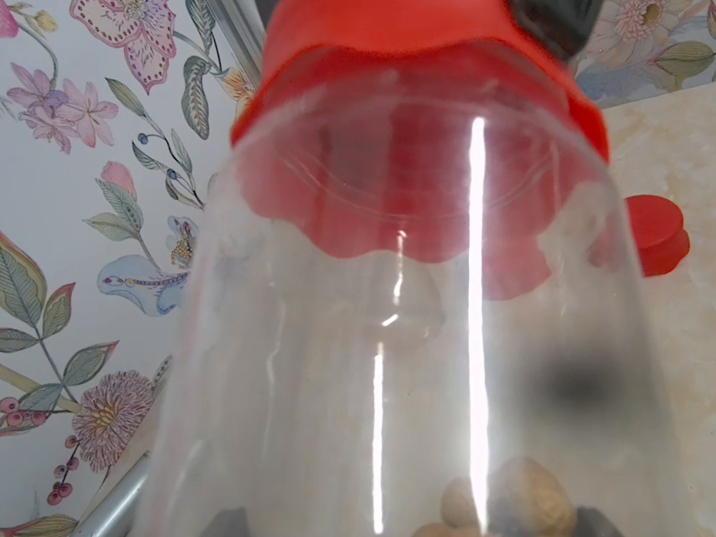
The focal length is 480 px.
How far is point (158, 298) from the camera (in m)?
0.535
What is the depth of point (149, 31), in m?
0.575
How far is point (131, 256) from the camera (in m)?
0.513
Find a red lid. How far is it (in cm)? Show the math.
Location: (654, 215)
Edge pixels: (649, 195), (669, 271)
Span in pixels = √((669 - 649)² + (271 - 195)²) = 79 px
True span ≈ 6.4 cm
Depth = focal length · true span / span in pixels = 480 · 6.4 / 79 = 38.9 cm
